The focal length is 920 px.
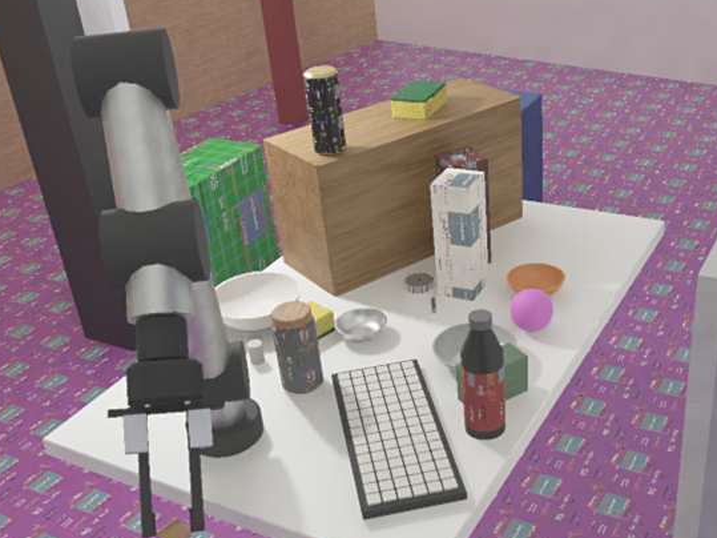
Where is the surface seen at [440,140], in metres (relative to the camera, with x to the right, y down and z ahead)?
(0.143, -0.222, 1.587)

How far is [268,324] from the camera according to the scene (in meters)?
1.47

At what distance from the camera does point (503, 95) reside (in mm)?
1678

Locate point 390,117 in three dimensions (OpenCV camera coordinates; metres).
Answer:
(0.057, -0.267, 1.629)

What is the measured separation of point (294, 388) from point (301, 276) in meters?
0.36

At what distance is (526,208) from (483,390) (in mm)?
721

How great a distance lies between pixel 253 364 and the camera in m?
1.42

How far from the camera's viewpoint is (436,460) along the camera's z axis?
115.6cm

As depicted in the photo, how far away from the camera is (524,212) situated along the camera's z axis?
5.875 ft

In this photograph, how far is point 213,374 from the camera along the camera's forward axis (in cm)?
118.2

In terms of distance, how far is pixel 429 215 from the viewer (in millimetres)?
1631

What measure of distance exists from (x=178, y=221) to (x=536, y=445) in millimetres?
1656

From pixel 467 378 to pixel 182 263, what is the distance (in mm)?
462

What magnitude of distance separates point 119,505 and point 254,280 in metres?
0.99

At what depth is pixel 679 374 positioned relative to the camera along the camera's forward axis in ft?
8.18

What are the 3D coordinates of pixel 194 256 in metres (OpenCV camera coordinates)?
(-0.148, -0.011, 0.843)

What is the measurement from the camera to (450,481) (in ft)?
3.66

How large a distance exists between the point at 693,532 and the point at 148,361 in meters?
0.50
